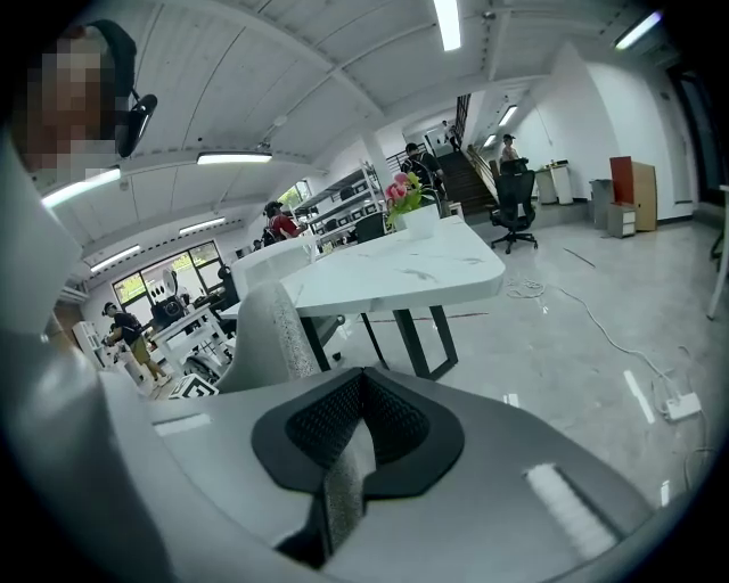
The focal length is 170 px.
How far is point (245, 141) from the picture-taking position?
1.901 m

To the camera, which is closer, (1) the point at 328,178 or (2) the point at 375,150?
(2) the point at 375,150

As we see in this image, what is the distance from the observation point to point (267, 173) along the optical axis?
3180 millimetres

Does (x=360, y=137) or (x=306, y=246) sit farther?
(x=360, y=137)

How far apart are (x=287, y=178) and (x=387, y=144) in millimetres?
5947

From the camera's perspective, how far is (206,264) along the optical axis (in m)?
4.256

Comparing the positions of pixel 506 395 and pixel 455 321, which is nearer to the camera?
pixel 506 395

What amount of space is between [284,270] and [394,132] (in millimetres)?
9372

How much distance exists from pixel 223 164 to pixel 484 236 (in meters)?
4.813

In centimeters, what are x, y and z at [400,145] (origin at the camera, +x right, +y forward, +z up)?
(165.4, 674.4, 662.8)

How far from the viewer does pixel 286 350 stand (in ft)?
0.424

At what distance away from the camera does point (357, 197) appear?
2.871m

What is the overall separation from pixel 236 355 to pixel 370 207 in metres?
3.079

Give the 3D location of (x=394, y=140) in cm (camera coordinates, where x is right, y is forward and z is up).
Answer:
(138.8, 669.5, 686.1)

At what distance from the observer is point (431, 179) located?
1828 millimetres

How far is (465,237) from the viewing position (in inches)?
9.95

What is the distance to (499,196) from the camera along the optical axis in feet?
5.261
